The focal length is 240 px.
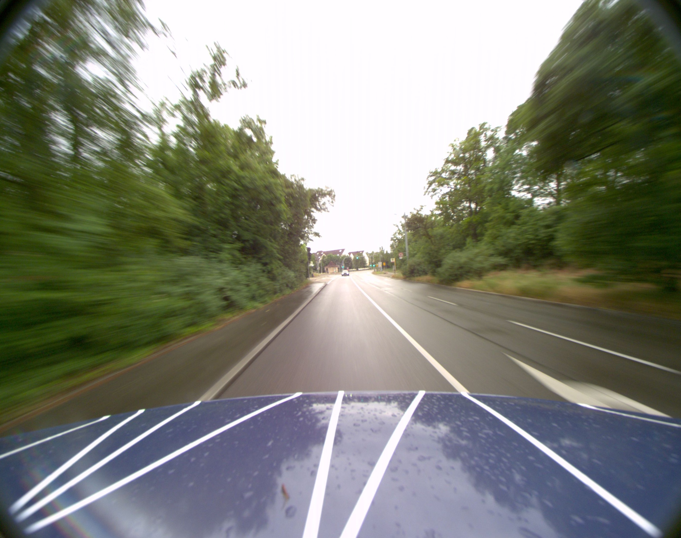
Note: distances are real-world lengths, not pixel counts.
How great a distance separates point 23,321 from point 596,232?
12.3 meters

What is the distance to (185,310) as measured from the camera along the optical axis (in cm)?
588

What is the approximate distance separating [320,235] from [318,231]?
1.96 ft

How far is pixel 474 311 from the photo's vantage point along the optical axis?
28.0ft

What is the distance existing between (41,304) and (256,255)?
32.4 feet

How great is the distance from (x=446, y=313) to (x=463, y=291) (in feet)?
24.0

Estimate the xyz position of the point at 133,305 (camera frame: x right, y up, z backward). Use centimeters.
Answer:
(-407, -67, -467)

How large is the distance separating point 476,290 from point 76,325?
15660mm

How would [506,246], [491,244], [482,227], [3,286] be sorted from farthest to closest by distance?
[482,227] → [491,244] → [506,246] → [3,286]

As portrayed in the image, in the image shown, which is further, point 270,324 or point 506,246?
point 506,246

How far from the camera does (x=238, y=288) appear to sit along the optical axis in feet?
28.7

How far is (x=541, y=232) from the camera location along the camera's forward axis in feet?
56.9

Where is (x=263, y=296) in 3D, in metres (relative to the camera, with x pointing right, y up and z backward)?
(-3.75, -1.17, -11.50)

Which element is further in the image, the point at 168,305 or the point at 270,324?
the point at 270,324

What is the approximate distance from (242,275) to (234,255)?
1180 mm

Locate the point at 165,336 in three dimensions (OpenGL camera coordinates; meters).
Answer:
(-3.67, -1.34, -4.96)

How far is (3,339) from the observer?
3.15 metres

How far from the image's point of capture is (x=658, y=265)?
6.77m

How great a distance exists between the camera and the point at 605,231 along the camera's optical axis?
6595 millimetres

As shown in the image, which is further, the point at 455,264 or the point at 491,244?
the point at 491,244

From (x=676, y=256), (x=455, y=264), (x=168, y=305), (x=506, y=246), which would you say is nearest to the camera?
(x=168, y=305)

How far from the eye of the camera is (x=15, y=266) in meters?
3.73

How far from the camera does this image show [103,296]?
3.99m
